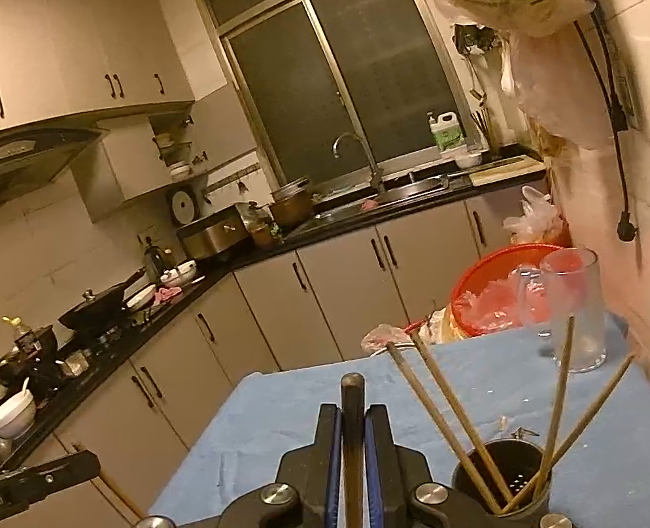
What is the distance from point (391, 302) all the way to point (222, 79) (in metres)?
1.577

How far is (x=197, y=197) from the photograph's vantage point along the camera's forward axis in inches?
94.15

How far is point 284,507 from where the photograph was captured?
0.072 metres

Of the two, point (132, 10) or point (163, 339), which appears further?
point (132, 10)

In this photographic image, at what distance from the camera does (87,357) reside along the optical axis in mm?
1178

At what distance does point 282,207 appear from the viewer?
2052 mm

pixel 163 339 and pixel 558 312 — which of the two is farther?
pixel 163 339

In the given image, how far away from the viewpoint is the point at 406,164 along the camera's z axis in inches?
80.38

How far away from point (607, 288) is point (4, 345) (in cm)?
202.9

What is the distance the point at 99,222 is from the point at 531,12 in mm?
1991

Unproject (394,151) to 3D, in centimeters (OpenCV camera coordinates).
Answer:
(36.4, -60.7, 207.8)

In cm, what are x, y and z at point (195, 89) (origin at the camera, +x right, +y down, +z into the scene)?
(-77.6, -105.2, 216.2)

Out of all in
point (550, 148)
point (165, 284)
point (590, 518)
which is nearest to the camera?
point (590, 518)

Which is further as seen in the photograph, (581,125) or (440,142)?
(440,142)

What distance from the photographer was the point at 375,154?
6.936ft

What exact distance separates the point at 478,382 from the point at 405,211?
1081mm

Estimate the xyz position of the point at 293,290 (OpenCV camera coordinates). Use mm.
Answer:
(-140, 117, 1812)

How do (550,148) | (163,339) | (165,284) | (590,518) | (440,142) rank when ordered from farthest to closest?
(440,142)
(165,284)
(163,339)
(550,148)
(590,518)

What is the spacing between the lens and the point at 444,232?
4.936 feet

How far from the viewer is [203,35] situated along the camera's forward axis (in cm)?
203.1

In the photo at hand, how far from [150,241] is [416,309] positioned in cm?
146.2

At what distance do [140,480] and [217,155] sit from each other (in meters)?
1.790

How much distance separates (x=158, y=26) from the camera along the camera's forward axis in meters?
1.974
